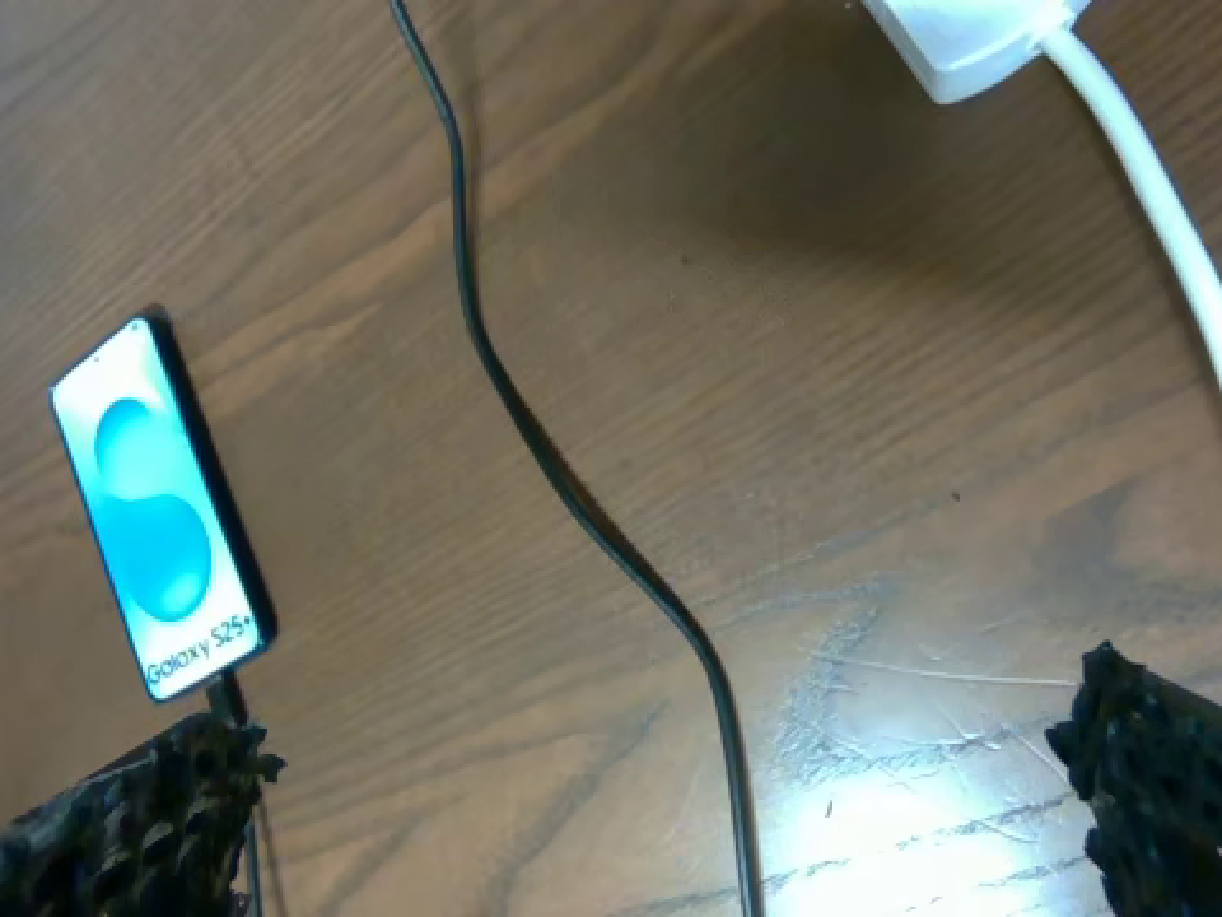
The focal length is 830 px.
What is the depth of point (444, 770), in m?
0.31
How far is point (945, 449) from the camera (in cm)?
24.5
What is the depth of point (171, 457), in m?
0.35
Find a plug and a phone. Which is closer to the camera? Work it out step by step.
Plug: pixel (966, 39), depth ~ 22.2 cm
Phone: pixel (189, 589), depth ~ 34.3 cm
Comparison: 22.2 < 34.3
Closer to the camera: plug
